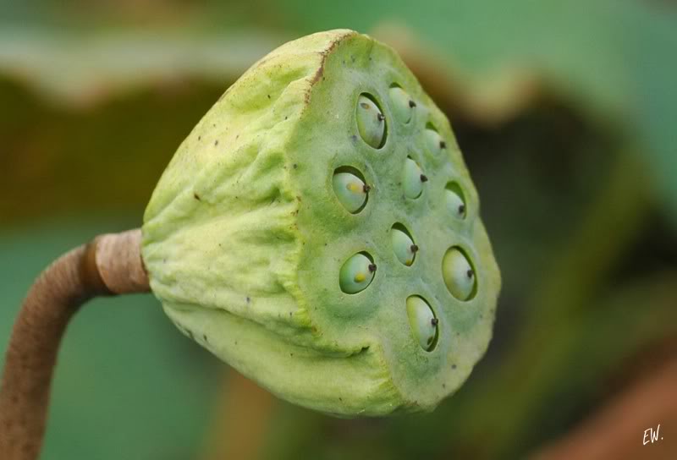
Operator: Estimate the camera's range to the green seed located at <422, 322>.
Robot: 254 mm
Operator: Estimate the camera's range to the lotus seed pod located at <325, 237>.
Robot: 243 mm
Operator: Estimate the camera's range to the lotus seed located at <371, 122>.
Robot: 254 mm
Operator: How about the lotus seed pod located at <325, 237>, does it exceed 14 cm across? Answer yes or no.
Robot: no
